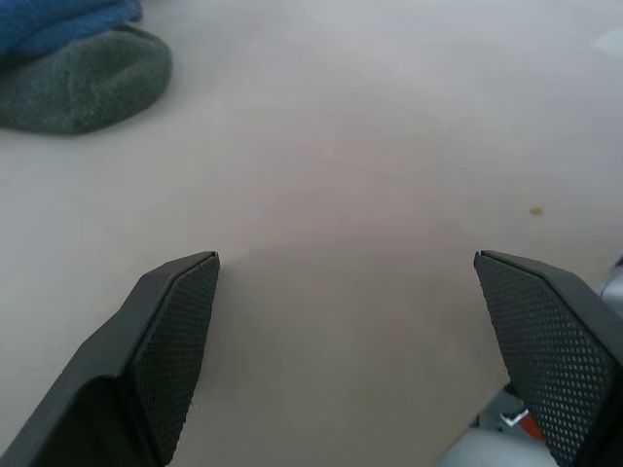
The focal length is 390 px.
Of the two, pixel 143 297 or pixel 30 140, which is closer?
pixel 143 297

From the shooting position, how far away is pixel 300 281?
0.103 metres

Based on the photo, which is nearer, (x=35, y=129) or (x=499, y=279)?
(x=499, y=279)

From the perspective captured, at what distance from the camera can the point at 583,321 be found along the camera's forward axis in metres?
0.062

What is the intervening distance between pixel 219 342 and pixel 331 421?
0.103 ft

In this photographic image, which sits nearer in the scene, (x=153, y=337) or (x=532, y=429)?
(x=153, y=337)

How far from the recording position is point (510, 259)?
0.086 metres

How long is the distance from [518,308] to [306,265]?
0.172 ft

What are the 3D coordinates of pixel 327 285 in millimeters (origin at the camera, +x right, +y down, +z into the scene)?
(4, 13, 102)

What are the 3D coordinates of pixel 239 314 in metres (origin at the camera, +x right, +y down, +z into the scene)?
(-0.018, 0.020, 0.096)

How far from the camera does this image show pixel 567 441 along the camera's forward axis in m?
0.065

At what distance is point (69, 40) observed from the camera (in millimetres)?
142

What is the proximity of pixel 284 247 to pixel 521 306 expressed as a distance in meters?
0.060

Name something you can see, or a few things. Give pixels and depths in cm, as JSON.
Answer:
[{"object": "dark green sock", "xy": [83, 87], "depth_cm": 13.2}]

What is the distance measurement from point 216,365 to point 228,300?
1.7 centimetres

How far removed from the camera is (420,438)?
8.2 centimetres

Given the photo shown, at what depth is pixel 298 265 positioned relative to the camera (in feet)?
0.346

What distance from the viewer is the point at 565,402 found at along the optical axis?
66mm
